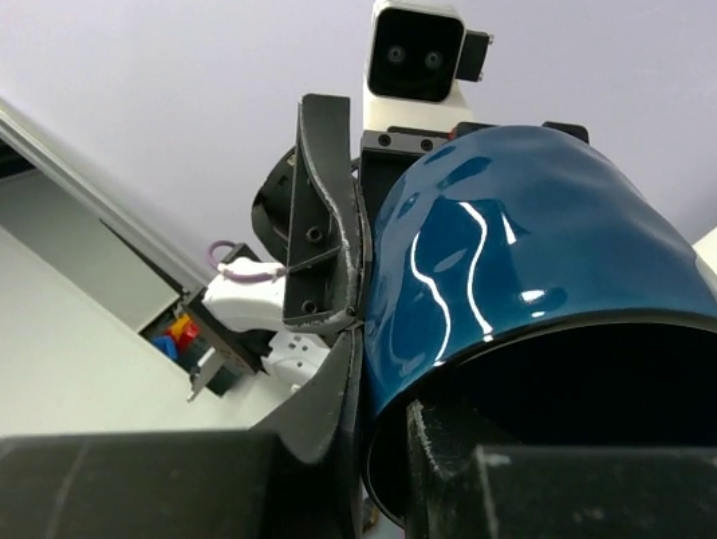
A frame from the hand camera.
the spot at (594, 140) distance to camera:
66 centimetres
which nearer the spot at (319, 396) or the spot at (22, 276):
the spot at (319, 396)
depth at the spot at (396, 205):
15 centimetres
